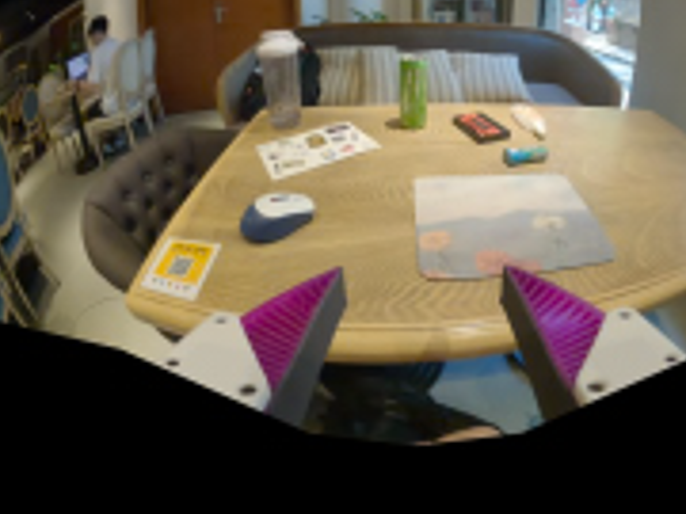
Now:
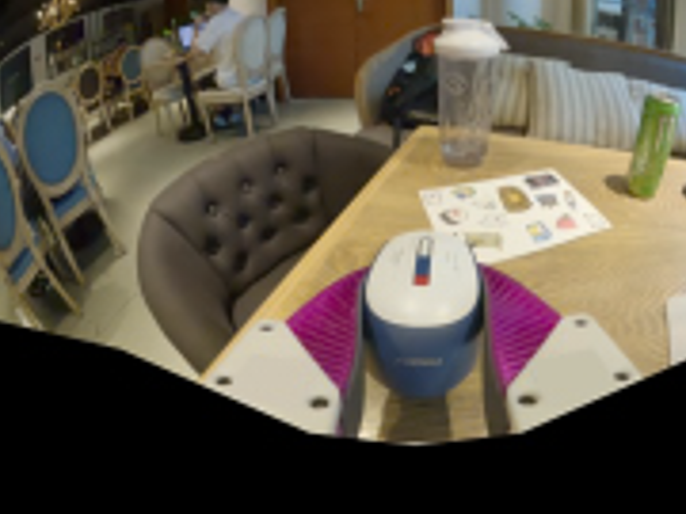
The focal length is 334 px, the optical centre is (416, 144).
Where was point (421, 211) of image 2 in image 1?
[256, 156]
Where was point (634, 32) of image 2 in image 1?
[470, 11]
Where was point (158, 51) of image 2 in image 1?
[50, 87]
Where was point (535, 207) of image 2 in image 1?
[329, 143]
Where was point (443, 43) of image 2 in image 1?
[262, 49]
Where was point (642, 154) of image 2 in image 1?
[404, 98]
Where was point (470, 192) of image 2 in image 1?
[288, 141]
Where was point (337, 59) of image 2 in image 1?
[201, 72]
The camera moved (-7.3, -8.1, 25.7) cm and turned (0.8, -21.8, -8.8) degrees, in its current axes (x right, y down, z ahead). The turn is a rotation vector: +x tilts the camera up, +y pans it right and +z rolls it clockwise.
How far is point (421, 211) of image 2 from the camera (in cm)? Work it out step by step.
In image 1: (256, 156)
Lens distortion: too large to triangulate
Estimated depth ≈ 41.8 cm
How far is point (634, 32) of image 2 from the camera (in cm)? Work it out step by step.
In image 1: (470, 11)
Lens distortion: too large to triangulate
Estimated depth ≈ 208.5 cm
